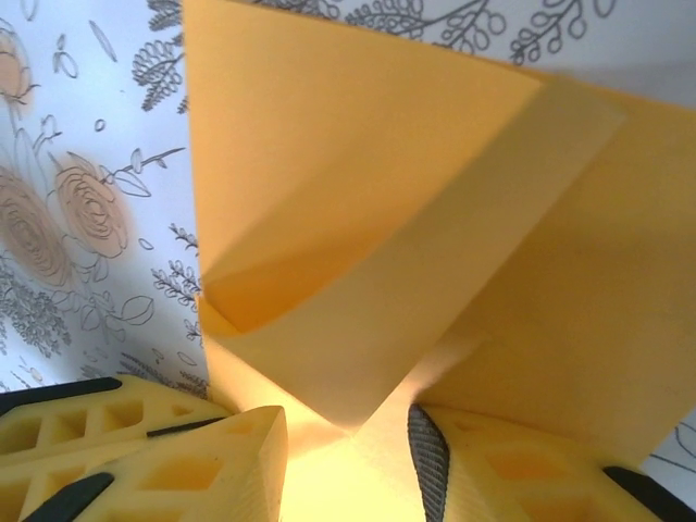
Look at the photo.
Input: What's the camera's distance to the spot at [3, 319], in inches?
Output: 7.1 in
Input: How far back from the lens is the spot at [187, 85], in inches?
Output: 3.2 in
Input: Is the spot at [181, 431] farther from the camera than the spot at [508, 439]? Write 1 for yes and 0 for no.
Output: 1
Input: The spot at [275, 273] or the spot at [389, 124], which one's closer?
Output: the spot at [389, 124]
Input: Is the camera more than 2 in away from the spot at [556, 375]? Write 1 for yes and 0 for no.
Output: 1
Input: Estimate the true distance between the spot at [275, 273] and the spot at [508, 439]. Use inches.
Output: 2.2 in
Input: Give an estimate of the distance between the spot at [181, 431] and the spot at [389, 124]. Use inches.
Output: 3.8 in
